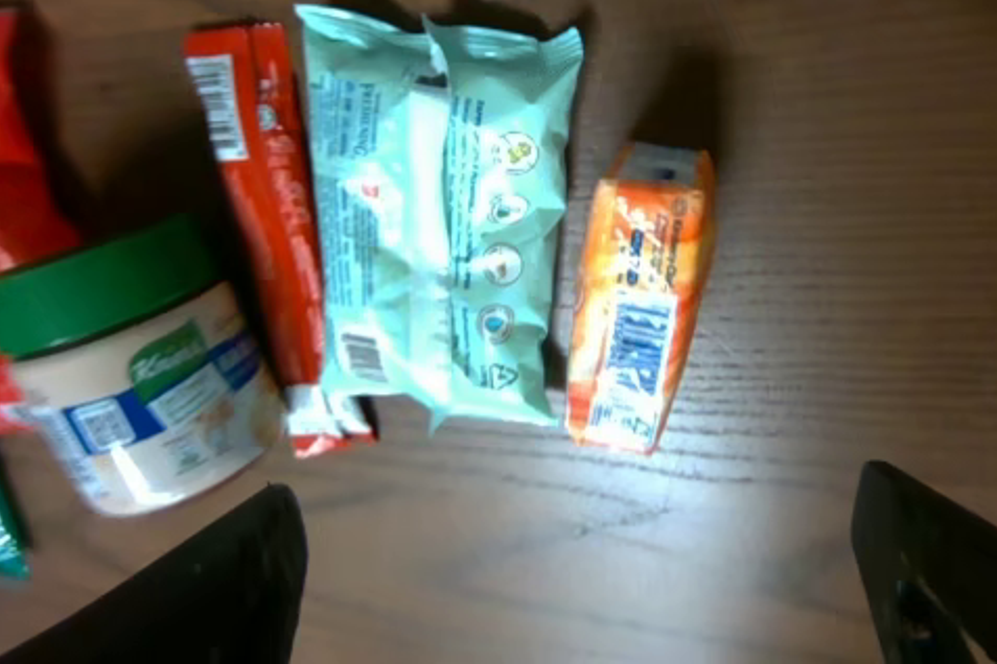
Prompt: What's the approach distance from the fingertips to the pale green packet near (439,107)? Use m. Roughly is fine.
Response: 0.11 meters

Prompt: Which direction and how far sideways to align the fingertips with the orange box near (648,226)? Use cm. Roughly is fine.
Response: right: 2 centimeters

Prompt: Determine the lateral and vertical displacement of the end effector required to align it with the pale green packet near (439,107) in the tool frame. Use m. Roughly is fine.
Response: left: 0.03 meters, then up: 0.04 meters

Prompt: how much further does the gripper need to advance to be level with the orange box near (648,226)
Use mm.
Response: 77 millimeters

